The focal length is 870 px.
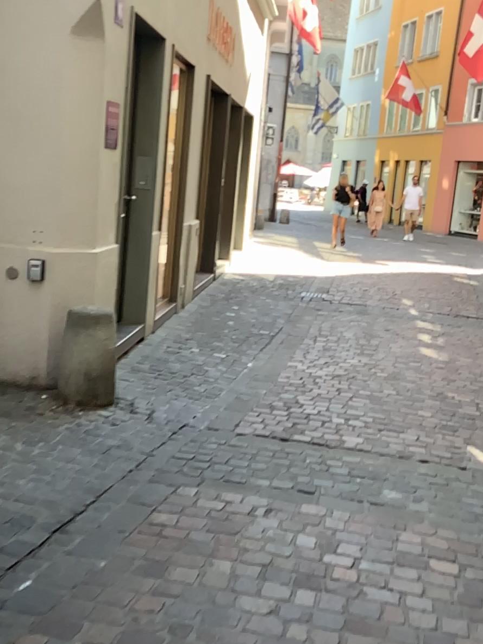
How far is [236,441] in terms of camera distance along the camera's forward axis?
4.60m

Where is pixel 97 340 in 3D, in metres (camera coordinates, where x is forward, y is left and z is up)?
(4.88, 0.80, -0.10)

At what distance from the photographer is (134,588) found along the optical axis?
2.89 m

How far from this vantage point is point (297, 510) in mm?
3706

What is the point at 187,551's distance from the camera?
321cm

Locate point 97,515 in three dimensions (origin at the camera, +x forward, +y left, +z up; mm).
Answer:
(3473, 570, -766)

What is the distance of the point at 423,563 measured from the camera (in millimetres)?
3281

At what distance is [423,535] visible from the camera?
3.56m

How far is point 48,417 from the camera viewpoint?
4669mm

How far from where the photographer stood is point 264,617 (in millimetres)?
2773

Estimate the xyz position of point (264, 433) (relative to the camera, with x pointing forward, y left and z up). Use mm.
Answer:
(4773, -127, -613)

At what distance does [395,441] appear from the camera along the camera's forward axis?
15.7 ft
